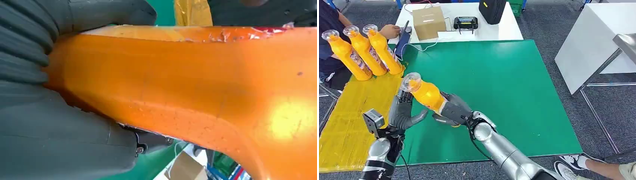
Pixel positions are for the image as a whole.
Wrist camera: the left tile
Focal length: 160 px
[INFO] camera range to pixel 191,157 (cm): 78.5
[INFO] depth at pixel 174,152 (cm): 73.0
